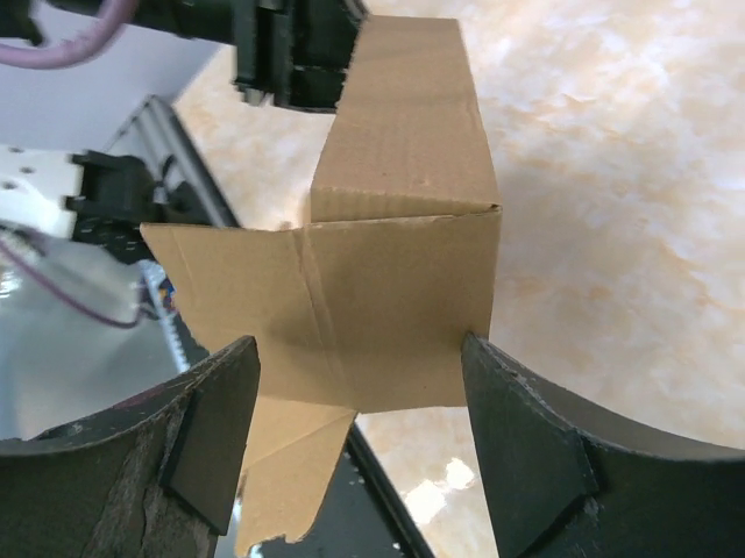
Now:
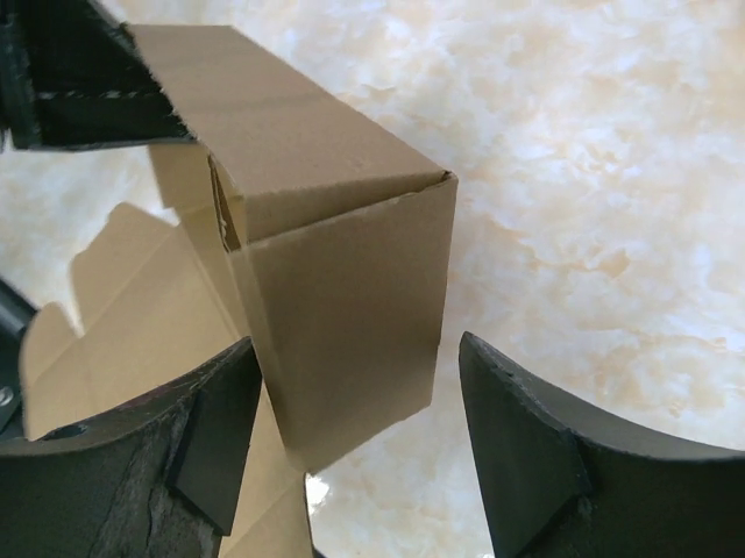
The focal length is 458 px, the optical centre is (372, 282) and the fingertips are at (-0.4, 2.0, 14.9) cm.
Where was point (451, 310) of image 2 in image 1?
[592, 326]
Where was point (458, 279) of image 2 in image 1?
[609, 297]
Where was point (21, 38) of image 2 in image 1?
[291, 26]
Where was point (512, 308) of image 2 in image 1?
[662, 340]
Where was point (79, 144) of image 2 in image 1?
[313, 107]
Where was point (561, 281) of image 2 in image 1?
[731, 327]
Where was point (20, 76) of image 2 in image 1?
[286, 53]
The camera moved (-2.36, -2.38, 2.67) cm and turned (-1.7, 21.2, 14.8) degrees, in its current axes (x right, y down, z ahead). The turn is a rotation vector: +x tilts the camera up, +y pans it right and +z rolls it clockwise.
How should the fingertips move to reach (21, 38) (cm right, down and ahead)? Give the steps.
Same point in image 1: (291, 26)
Lens distortion: small, but the parallax is too slight for a reliable depth
Depth ≈ 16.7 cm
Right of the camera ≈ -13.0 cm
Down from the camera ≈ -9.0 cm
From the fingertips = (right, down, depth) − fingertips = (-13.0, -9.0, 16.7) − (-0.4, 2.0, 14.9) = (-12.6, -11.0, 1.8) cm
If I closed now, would that point be between the fingertips? no
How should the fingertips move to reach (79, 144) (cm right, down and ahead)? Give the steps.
Same point in image 1: (313, 107)
Lens distortion: small
With the camera's turn undone = (313, 107) rotated by (1.7, -21.2, -14.8) degrees = (67, 112)
Shift in y = 112 − 144 = -32 px
Pixels from centre = 112 − 282 = -170 px
Depth = (focal length × move down − pixels from centre × move ahead) ÷ shift = (458 × (-2.38) − (-170) × 2.67) ÷ (-32) = (-1090.04 − (-453.9)) ÷ (-32) = -636.14 ÷ (-32) = 19.9 cm
Right of the camera ≈ -12.9 cm
Down from the camera ≈ -6.1 cm
From the fingertips = (right, down, depth) − fingertips = (-12.9, -6.1, 19.9) − (-0.4, 2.0, 14.9) = (-12.5, -8.1, 5.0) cm
If I closed now, would that point be between the fingertips? no
